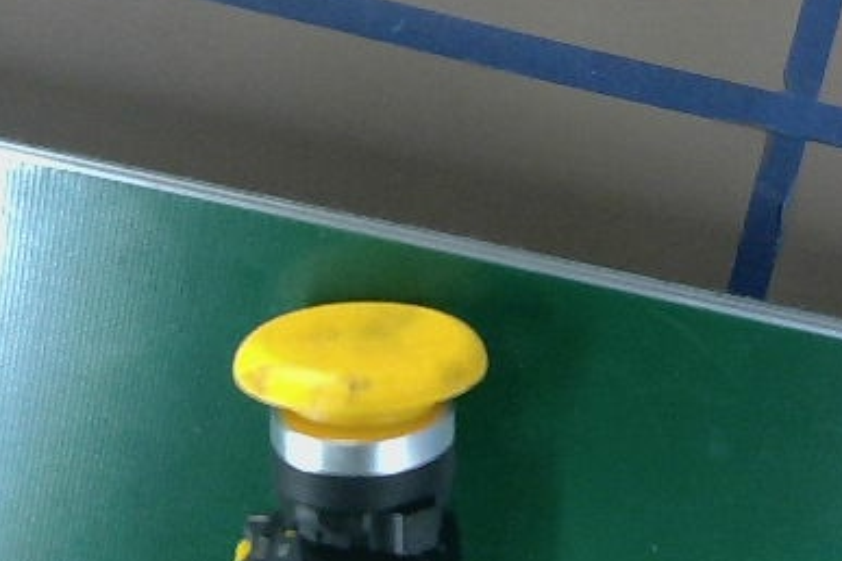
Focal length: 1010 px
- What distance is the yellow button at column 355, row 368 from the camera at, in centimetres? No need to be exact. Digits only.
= 16
